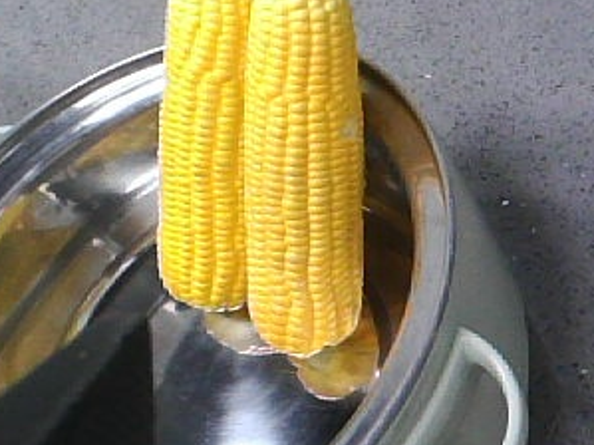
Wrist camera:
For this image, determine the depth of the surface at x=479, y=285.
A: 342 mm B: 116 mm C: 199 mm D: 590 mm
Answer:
A
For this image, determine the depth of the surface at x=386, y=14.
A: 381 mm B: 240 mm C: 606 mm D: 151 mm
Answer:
C
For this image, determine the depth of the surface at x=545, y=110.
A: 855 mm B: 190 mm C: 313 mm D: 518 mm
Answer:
D
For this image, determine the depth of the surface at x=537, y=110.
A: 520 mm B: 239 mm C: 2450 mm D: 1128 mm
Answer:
A
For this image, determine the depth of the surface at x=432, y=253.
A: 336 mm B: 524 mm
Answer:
A
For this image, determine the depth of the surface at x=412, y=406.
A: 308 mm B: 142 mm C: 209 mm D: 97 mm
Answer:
A
